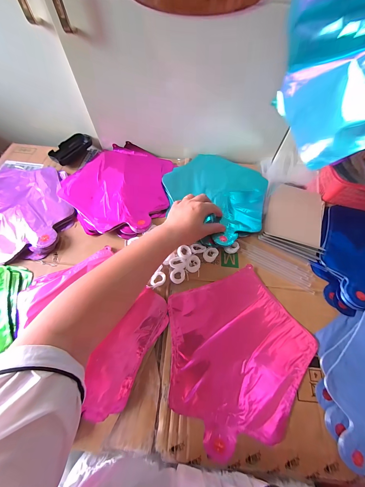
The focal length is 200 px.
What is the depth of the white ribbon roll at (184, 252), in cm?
39.1
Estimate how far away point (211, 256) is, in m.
0.378
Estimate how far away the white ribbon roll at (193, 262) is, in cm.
37.9
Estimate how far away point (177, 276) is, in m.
0.362
